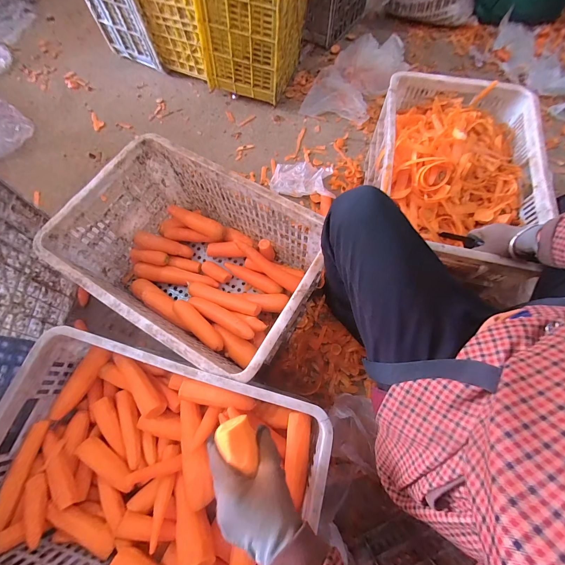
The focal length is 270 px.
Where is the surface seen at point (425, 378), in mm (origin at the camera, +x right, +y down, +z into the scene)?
(179, 120, 337)

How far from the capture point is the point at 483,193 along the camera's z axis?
62.9 cm

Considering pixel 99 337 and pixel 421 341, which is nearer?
pixel 421 341

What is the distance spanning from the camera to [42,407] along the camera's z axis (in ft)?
1.632

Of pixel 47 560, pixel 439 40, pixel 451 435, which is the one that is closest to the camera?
pixel 451 435

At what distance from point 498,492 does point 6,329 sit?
2.665 ft

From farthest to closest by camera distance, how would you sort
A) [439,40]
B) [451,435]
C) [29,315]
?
[439,40]
[29,315]
[451,435]

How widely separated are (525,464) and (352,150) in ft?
3.208

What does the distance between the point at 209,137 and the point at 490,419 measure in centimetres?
109.5

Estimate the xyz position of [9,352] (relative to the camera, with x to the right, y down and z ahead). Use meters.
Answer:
(-0.542, 0.138, 0.541)

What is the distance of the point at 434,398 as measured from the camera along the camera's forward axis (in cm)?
31.9

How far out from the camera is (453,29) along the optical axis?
3.850 feet

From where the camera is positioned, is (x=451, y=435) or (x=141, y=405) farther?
(x=141, y=405)

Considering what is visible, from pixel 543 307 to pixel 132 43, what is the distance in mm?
1527

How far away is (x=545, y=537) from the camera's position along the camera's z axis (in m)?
0.160

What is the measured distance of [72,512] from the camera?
45.9cm

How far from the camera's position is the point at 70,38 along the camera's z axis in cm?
123.2

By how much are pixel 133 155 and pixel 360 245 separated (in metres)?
0.577

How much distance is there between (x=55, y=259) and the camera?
52.3 centimetres

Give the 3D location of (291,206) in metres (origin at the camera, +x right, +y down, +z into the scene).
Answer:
(0.018, -0.154, 0.553)

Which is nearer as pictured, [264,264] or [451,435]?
[451,435]

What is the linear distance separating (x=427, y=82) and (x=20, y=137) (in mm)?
1328

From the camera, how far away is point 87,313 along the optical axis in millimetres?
786
